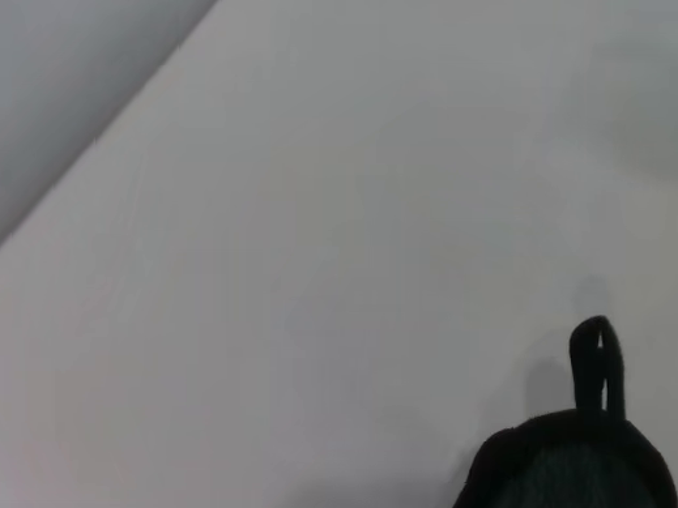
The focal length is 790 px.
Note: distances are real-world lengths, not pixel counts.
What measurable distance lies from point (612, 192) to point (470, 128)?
6.5 centimetres

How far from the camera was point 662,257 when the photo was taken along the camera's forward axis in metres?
0.29

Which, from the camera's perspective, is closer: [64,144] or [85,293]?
[85,293]

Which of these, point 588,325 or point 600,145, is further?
point 600,145

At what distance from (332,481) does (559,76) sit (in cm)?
19.3

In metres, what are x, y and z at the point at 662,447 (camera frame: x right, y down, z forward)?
(0.104, 0.062, 0.258)

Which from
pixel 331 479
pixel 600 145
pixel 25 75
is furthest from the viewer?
pixel 25 75

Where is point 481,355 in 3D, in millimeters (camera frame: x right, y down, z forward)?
(51, 37, 287)

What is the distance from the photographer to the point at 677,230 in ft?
0.96

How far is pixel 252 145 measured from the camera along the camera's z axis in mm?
361

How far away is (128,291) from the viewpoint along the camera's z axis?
335 mm

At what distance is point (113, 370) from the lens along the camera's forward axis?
31.7 cm

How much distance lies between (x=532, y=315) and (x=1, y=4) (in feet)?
0.83

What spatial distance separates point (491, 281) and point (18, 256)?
20.9cm

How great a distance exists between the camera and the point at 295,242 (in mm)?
329

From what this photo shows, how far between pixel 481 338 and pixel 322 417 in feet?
0.21

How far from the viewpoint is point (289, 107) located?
14.46 inches

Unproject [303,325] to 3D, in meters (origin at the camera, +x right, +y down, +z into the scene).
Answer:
(-0.014, 0.028, 0.309)

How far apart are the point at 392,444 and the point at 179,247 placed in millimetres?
128

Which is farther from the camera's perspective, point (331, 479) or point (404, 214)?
point (404, 214)

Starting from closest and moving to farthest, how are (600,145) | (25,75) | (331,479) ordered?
(331,479), (600,145), (25,75)

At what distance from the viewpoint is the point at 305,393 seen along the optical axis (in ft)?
0.96

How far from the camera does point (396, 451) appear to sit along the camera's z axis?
276 millimetres
